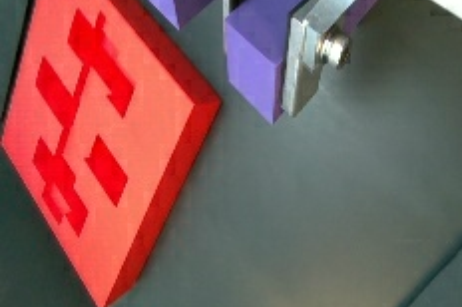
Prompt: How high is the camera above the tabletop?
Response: 28.3 cm.

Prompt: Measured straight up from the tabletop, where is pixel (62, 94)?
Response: 3.3 cm.

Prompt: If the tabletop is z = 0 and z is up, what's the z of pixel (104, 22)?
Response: 4.3 cm.

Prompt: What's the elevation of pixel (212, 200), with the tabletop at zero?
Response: 0.0 cm.

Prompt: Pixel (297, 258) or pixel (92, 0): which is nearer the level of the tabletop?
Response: Pixel (297, 258).

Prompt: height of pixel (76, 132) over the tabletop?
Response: 4.3 cm.

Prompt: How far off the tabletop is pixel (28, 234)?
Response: 3.5 cm.

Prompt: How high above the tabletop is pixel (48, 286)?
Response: 4.2 cm.

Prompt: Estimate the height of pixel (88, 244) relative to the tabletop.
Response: 5.2 cm.

